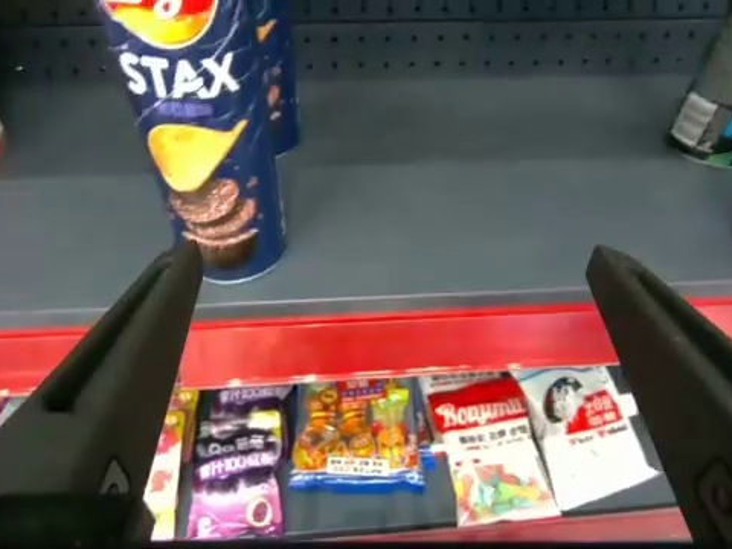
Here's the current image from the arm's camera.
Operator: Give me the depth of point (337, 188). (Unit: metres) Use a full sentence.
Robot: The estimated depth of point (337, 188) from the camera is 0.360m.
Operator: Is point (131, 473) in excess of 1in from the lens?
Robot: Yes.
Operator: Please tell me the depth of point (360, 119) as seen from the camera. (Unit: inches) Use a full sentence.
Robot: Point (360, 119) sits 17.0in from the camera.
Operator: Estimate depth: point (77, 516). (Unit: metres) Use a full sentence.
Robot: In this image, the depth of point (77, 516) is roughly 0.060m.
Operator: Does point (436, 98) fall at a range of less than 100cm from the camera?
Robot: Yes.
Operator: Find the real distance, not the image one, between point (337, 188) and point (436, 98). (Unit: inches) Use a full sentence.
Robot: Between point (337, 188) and point (436, 98), the distance is 6.6in.
